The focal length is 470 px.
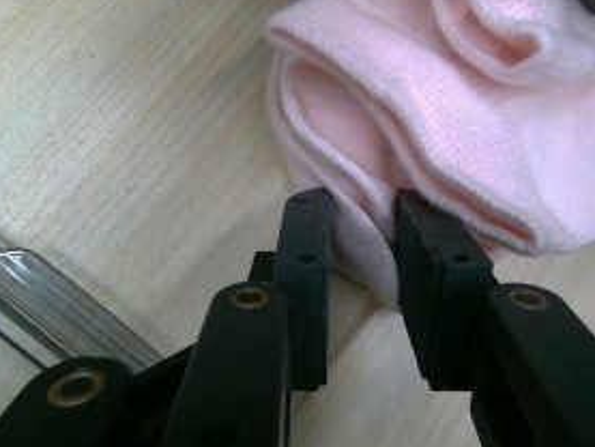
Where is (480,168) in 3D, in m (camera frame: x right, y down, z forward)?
(0.032, -0.010, 0.080)

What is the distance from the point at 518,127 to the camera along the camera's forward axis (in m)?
0.08

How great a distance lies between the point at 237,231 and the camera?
0.11m

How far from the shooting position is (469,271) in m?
0.07

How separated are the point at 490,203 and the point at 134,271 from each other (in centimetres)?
7.7

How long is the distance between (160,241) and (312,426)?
55mm

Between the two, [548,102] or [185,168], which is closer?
[548,102]

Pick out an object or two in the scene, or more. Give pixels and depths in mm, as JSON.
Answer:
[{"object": "sock", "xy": [572, 134], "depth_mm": 83}]

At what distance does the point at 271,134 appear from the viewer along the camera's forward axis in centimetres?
11.7

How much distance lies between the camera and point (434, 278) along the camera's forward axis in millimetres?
74

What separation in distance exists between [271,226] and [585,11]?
0.08m

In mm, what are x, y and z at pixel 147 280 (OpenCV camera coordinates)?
(-34, 13, 107)

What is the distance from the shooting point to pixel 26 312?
10.2cm

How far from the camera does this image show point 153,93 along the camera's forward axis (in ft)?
0.37

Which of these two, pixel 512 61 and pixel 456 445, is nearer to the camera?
pixel 512 61

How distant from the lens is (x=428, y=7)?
0.283 ft

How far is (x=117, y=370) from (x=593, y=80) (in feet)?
0.31
